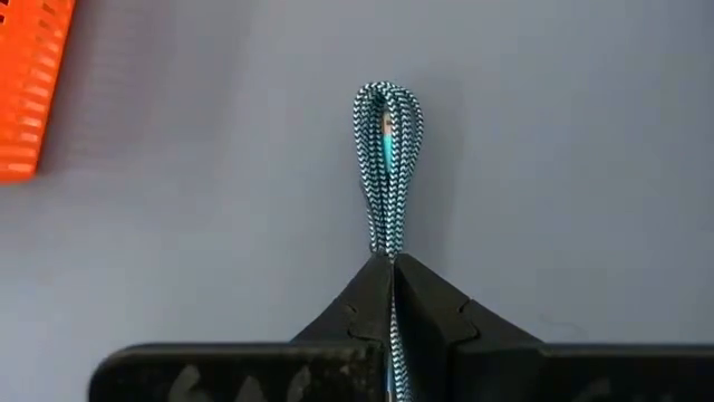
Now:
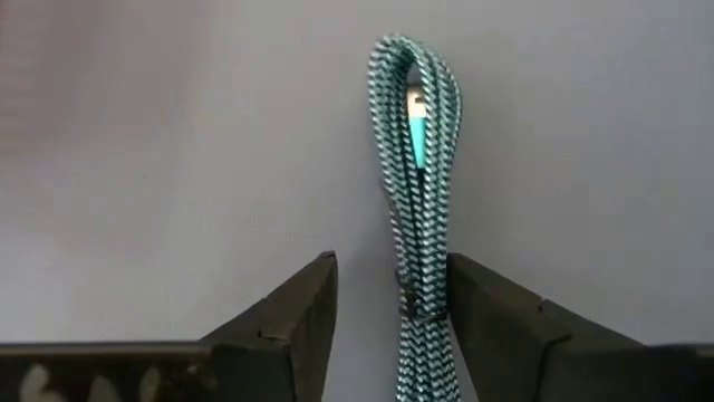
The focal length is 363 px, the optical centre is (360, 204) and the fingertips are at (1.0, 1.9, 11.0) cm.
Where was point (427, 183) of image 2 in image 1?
[391, 186]
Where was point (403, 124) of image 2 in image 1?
[378, 142]
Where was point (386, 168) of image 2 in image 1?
[364, 174]
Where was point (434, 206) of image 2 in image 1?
[395, 201]
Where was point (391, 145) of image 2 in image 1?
[367, 158]
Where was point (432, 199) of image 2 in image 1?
[394, 197]
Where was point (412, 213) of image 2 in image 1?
[380, 205]
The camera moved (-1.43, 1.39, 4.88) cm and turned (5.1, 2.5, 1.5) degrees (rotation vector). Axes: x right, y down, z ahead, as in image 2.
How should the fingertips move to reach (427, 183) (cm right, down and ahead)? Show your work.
Match in image 1: (391, 186)
Lens distortion: small
Corrected for the turn = (391, 186) rotated by (-5.1, -2.5, -1.5) degrees = (375, 218)
Shift in x = 375 − 427 = -52 px
Pixels from centre = 375 − 360 = 15 px
Depth = (focal length × move right − pixels from centre × move ahead) / shift = (363 × (-1.43) − 15 × 4.88) / (-52) = (-519.09 − 73.2) / (-52) = -592.29 / (-52) = 11.4 cm
Right of the camera = (x − centre x) × depth / focal length = (427 − 360) × 11.4 / 363 = 2.1 cm
Down from the camera = (y − centre y) × depth / focal length = (183 − 204) × 11.4 / 363 = -0.7 cm
Offset = (right, down, depth) − fingertips = (2.1, -0.7, 11.4) − (1.0, 1.9, 11.0) = (1.1, -2.6, 0.4) cm
Is that point where the fingertips would close? no
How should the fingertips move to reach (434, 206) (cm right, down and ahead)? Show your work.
Match in image 1: (395, 201)
Lens distortion: small
Corrected for the turn = (395, 201) rotated by (-5.1, -2.5, -1.5) degrees = (379, 233)
Shift in x = 379 − 434 = -55 px
Pixels from centre = 379 − 360 = 19 px
Depth = (focal length × move right − pixels from centre × move ahead) / shift = (363 × (-1.43) − 19 × 4.88) / (-55) = (-519.09 − 92.72) / (-55) = -611.81 / (-55) = 11.1 cm
Right of the camera = (x − centre x) × depth / focal length = (434 − 360) × 11.1 / 363 = 2.3 cm
Down from the camera = (y − centre y) × depth / focal length = (206 − 204) × 11.1 / 363 = 0.1 cm
Offset = (right, down, depth) − fingertips = (2.3, 0.1, 11.1) − (1.0, 1.9, 11.0) = (1.3, -1.8, 0.1) cm
Is that point where the fingertips would close? maybe
